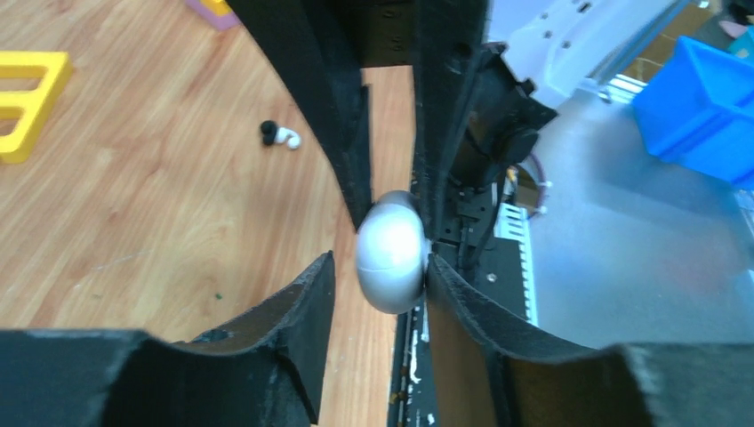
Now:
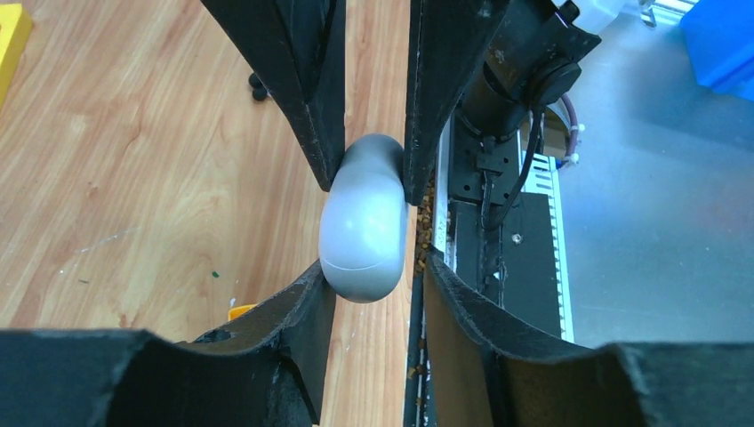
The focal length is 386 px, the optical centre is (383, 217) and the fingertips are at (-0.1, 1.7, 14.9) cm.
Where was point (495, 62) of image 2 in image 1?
[470, 121]
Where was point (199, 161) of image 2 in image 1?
[210, 195]
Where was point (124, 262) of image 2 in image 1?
[136, 281]
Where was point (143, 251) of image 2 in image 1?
[154, 271]
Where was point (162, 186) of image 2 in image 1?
[175, 214]
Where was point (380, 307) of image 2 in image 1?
[366, 334]
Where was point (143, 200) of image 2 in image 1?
[157, 226]
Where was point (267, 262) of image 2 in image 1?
[266, 287]
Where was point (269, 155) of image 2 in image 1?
[273, 193]
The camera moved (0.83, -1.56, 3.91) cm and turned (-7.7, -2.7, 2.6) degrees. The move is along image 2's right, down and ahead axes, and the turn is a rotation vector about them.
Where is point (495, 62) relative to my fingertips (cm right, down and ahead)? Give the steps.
Match in image 1: (470, 121)
Lens distortion: small
Corrected for the turn = (470, 121) rotated by (7.7, 2.7, -2.6) degrees = (488, 58)
Disparity in x = 488 - 495 = -7 px, too small to triangulate
Depth by eye ≈ 29.9 cm
Right of the camera = (x - centre x) · depth / focal length = (495 - 383) · 29.9 / 386 = 8.7 cm
Down from the camera = (y - centre y) · depth / focal length = (62 - 217) · 29.9 / 386 = -12.0 cm
From the fingertips = (right, down, depth) - fingertips = (8.7, -12.0, 29.9) - (-0.1, 1.7, 14.9) = (8.8, -13.7, 15.0) cm
Between the fingers? no
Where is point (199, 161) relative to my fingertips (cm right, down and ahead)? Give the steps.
Match in image 1: (210, 195)
Lens distortion: small
Corrected for the turn = (210, 195) rotated by (7.7, 2.7, -2.6) degrees = (227, 151)
Disparity in x = 227 - 199 = 28 px
Pixels from centre = 227 - 383 = -156 px
Depth = (focal length · move right - pixels from centre · move ahead) / disparity = (386 · 0.83 - (-156) · 3.91) / 28 = (320.38 - (-609.96)) / 28 = 930.34 / 28 = 33.2 cm
Right of the camera ≈ -16.0 cm
Down from the camera ≈ -4.9 cm
From the fingertips = (right, down, depth) - fingertips = (-16.0, -4.9, 33.2) - (-0.1, 1.7, 14.9) = (-15.9, -6.6, 18.3) cm
Between the fingers? no
